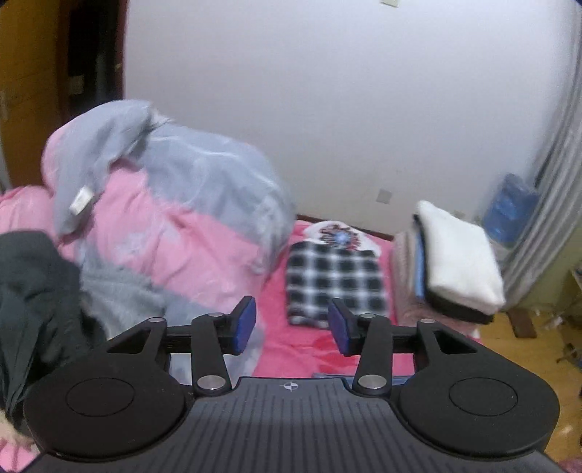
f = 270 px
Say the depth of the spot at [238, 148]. Estimated at 55.5 cm.
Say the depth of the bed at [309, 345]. Estimated at 53.5 cm.
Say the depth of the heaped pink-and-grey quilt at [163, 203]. Estimated at 42.4 cm.
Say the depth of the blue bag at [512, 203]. Estimated at 112.4 cm.
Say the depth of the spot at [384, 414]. Estimated at 5.1 cm.
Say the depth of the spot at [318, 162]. Estimated at 140.8 cm.
